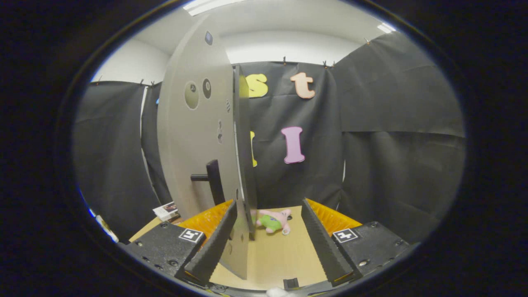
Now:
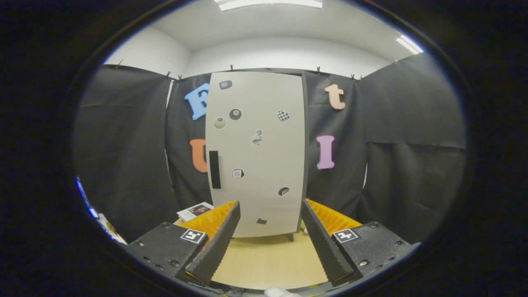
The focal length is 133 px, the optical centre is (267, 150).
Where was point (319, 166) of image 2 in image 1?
[287, 160]
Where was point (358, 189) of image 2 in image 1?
[337, 184]
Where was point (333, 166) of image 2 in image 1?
[303, 160]
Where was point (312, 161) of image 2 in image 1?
[280, 154]
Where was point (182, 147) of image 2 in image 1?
[156, 149]
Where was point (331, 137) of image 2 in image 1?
[299, 129]
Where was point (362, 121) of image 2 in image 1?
[336, 109]
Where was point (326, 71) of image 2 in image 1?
[293, 60]
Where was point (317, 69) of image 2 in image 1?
[283, 59]
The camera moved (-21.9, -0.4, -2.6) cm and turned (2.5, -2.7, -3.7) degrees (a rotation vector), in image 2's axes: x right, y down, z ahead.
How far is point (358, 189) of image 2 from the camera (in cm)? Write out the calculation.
Match in image 1: (337, 184)
Lens distortion: too large to triangulate
Depth by eye ≈ 93.4 cm
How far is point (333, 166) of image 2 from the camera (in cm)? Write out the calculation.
Match in image 1: (303, 160)
Lens distortion: too large to triangulate
Depth by eye ≈ 96.1 cm
